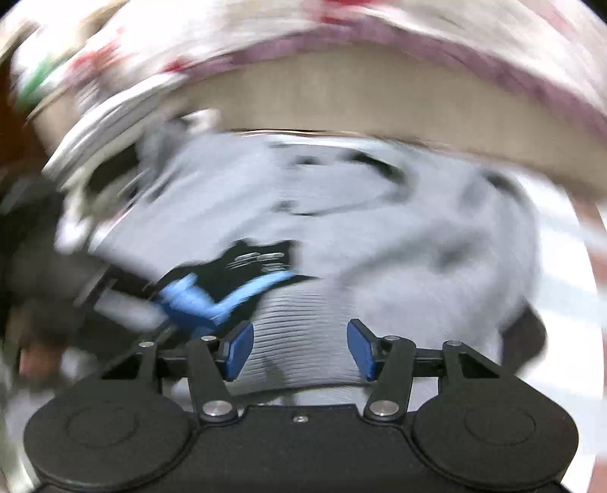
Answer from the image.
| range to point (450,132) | 409 mm. |
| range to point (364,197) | 361 mm. |
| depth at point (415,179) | 389 mm. |
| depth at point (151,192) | 484 mm. |
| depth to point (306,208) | 364 mm. |
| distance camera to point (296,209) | 365 mm. |
